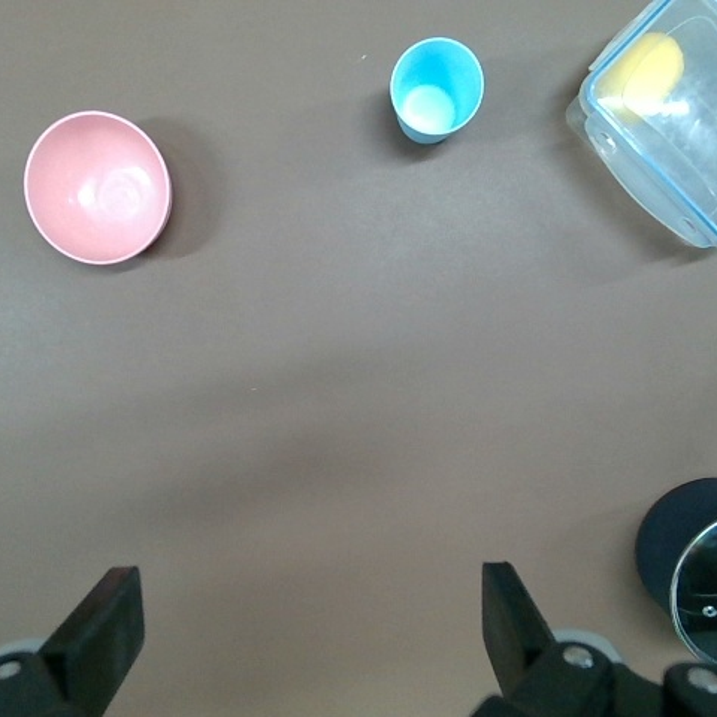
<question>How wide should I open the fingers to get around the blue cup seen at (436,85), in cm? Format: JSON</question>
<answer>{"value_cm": 8.4}</answer>
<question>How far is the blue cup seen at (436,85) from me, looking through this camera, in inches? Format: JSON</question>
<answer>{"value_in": 21.2}</answer>
